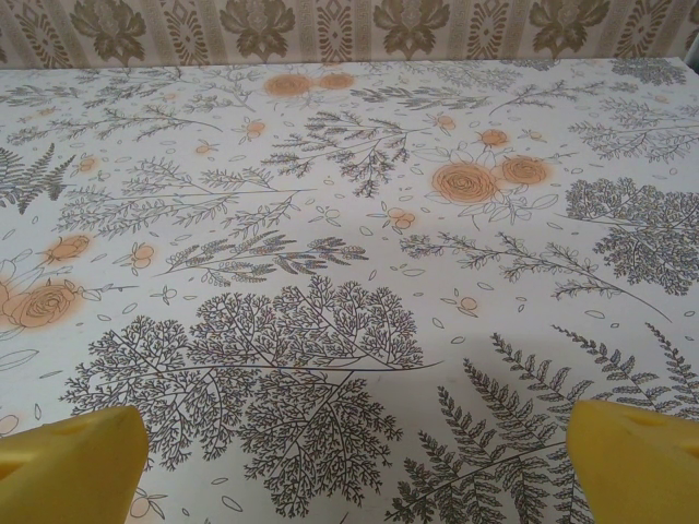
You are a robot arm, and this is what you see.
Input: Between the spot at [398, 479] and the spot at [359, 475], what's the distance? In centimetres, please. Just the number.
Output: 1.4
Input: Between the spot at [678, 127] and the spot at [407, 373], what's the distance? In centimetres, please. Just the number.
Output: 28.0
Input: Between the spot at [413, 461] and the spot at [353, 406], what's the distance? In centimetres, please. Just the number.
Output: 3.1
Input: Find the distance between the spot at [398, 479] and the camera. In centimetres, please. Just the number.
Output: 15.6
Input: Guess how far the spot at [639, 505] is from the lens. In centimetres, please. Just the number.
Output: 7.3
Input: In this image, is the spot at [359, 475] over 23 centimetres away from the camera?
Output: no
